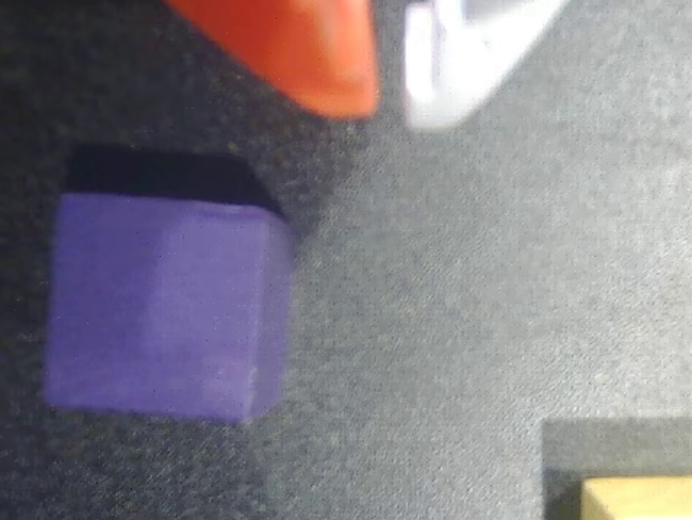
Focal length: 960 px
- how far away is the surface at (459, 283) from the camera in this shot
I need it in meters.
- roughly 0.100 m
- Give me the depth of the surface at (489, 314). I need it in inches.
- roughly 3.9 in
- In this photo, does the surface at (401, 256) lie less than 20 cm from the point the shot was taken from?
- yep
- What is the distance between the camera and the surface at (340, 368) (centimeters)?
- roughly 10.0 cm
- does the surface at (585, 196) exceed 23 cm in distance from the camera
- nope
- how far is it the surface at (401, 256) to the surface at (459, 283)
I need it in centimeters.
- roughly 0.7 cm
